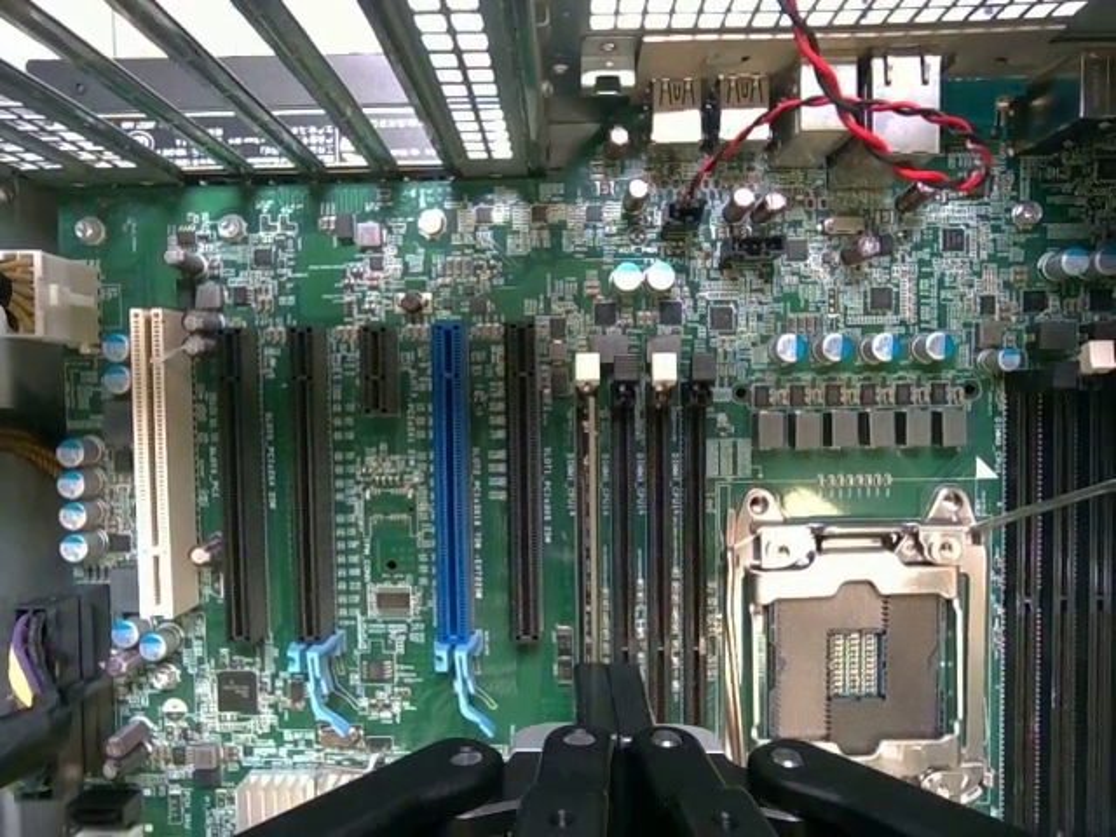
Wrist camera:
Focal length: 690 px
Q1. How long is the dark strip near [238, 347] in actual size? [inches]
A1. ~3.5in

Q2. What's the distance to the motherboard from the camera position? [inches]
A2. ~7.7in

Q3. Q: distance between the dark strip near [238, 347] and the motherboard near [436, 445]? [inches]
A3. ~2.5in

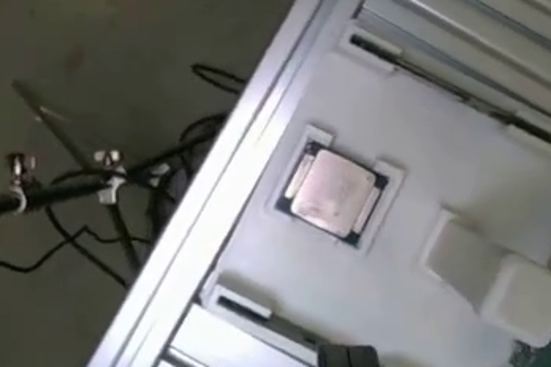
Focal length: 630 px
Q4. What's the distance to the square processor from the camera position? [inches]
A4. ~14.3in

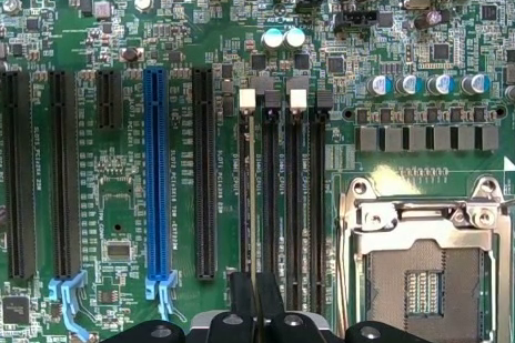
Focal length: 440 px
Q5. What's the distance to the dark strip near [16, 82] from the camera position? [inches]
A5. ~7.4in

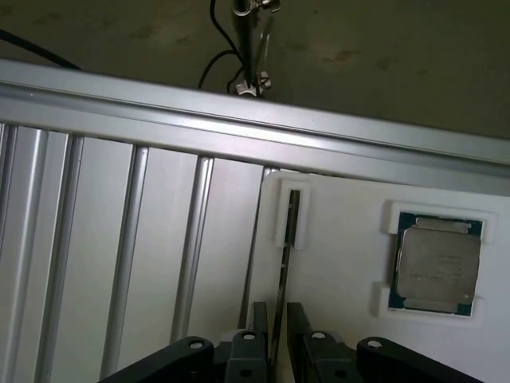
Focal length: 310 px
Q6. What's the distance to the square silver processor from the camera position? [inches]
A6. ~6.6in

